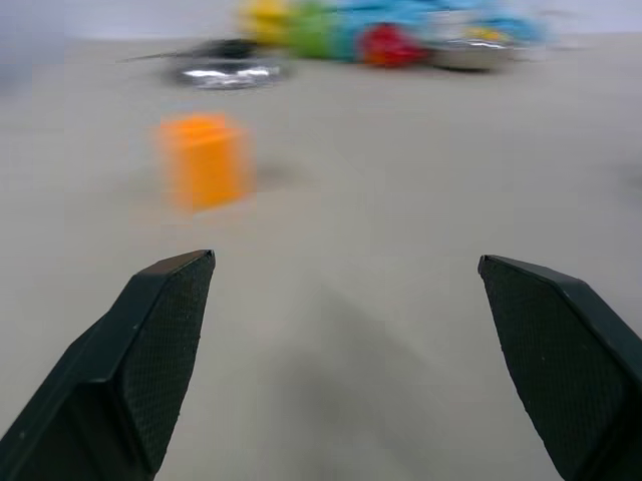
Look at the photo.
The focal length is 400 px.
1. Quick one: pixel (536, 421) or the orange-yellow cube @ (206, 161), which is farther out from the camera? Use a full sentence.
Between pixel (536, 421) and the orange-yellow cube @ (206, 161), the one that lies farther from the camera is the orange-yellow cube @ (206, 161).
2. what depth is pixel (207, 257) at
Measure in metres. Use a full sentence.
The z-distance from the camera to pixel (207, 257) is 0.099 m.
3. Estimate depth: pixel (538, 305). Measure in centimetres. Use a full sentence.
The estimated depth of pixel (538, 305) from the camera is 7.8 cm.
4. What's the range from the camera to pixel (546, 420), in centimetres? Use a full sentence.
In camera coordinates, pixel (546, 420) has a depth of 7.3 cm.
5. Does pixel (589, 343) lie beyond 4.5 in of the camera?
no
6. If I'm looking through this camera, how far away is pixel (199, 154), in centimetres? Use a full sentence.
Pixel (199, 154) is at a depth of 20.9 cm.
